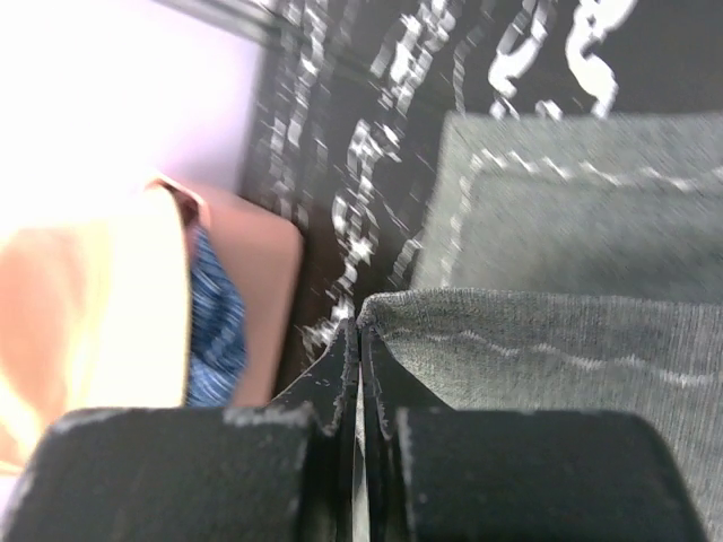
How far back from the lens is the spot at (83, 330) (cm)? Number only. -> 26.7
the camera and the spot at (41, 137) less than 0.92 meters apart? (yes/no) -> yes
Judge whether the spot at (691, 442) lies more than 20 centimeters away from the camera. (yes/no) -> no
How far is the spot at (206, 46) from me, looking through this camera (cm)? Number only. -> 48.9
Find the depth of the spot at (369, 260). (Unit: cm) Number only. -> 29.1
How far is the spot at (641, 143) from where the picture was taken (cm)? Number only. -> 16.4
